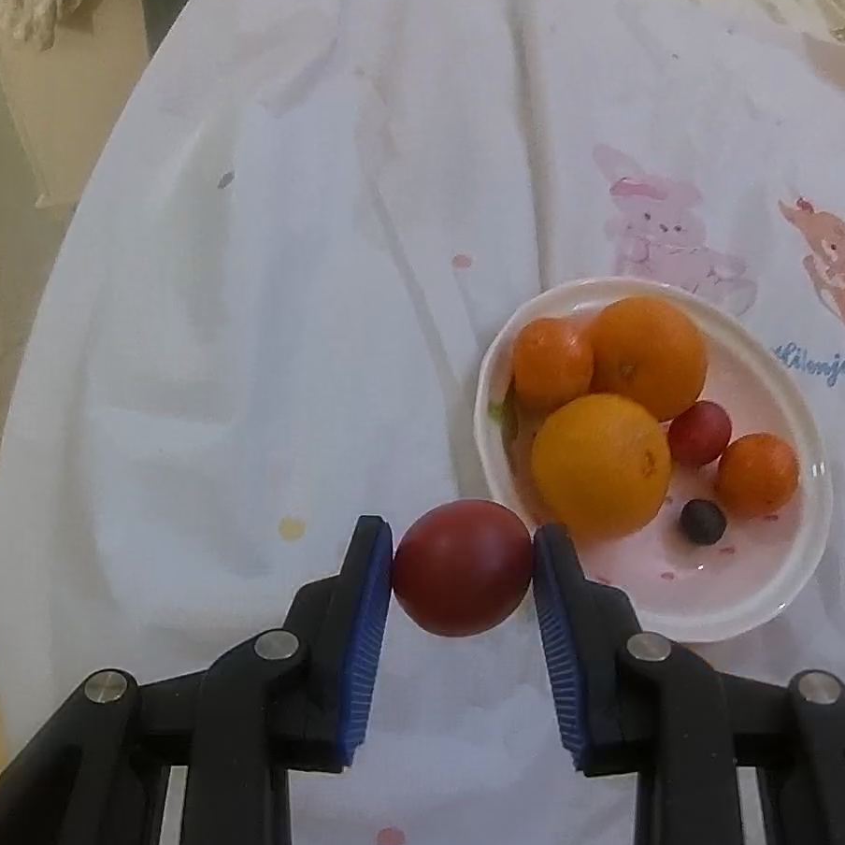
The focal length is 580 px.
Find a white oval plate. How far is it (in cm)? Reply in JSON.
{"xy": [782, 595], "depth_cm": 22.6}
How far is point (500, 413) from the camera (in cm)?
25.9
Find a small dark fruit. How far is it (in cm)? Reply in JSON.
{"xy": [701, 520], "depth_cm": 25.3}
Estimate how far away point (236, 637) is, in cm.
18.1
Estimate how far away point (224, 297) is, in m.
0.24
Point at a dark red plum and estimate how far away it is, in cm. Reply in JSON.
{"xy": [461, 580], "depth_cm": 11.1}
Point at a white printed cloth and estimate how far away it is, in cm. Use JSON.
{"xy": [289, 315], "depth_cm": 25.7}
